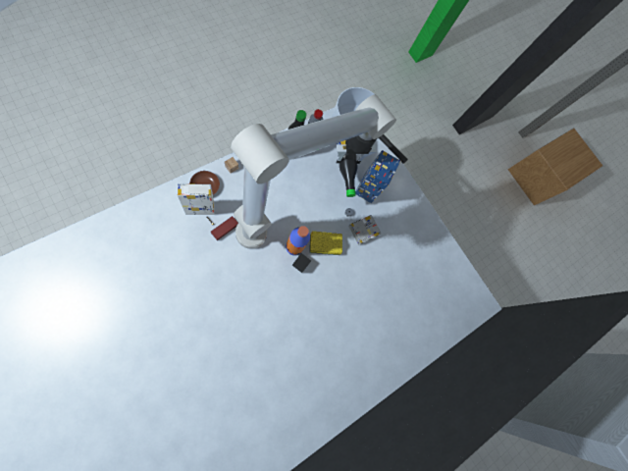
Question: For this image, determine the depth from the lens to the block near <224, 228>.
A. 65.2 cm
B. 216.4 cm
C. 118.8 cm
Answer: C

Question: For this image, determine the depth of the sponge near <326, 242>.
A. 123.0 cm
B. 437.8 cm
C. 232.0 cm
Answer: A

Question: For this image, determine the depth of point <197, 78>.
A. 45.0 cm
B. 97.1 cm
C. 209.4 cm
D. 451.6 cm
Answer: C

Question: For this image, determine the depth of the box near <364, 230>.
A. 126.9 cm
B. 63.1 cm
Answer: A

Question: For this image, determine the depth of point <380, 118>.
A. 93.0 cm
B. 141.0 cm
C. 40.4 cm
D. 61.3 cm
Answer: A

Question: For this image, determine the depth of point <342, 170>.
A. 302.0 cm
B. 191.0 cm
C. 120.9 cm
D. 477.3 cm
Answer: C

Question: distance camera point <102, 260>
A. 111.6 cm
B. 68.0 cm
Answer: A

